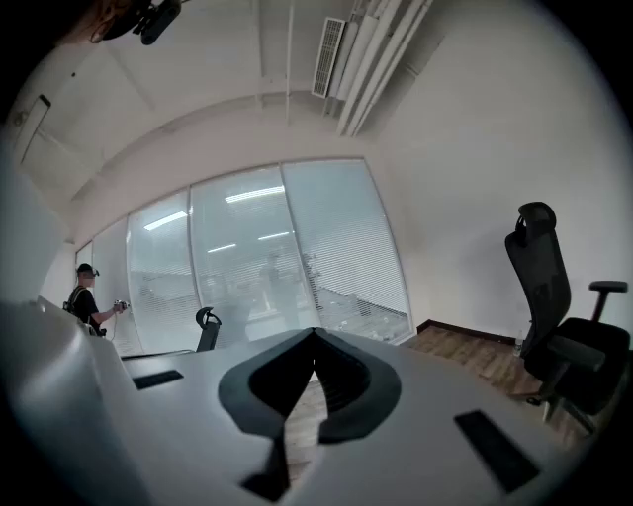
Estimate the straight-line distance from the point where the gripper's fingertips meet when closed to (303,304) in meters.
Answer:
1.372

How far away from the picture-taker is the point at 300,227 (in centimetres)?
150.2

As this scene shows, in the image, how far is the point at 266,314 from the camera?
133.7cm

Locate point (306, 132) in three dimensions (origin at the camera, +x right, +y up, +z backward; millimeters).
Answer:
(-137, 1622, -1675)

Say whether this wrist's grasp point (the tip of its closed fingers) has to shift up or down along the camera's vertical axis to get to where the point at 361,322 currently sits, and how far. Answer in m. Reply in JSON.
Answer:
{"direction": "down", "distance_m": 0.668}

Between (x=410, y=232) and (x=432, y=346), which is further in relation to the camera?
(x=410, y=232)

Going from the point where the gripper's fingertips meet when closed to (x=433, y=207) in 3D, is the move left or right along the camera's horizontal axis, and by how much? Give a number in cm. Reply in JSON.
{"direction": "right", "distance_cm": 126.6}

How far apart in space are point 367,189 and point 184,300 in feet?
7.874

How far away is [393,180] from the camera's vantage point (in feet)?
5.748

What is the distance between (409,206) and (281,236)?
1564 millimetres

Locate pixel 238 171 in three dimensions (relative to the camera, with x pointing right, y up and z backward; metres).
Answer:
(-0.887, 0.949, -1.475)

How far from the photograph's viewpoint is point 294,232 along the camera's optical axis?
148.4 centimetres

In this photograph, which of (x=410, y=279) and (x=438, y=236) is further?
(x=410, y=279)

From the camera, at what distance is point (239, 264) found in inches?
53.68

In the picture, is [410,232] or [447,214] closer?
[447,214]

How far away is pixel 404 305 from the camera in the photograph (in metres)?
1.559

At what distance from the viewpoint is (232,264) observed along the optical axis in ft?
4.439

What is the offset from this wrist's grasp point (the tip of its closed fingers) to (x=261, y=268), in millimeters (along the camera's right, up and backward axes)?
(-521, -84, -1284)

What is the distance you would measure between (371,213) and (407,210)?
513mm

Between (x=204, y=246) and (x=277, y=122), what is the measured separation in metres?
1.881

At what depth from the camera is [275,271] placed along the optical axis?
140.8 centimetres

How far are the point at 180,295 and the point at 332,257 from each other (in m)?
1.647

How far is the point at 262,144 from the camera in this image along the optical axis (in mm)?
1556

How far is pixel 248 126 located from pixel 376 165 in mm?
1824

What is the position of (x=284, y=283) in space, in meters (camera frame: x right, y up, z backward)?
(-0.307, -0.279, -1.405)
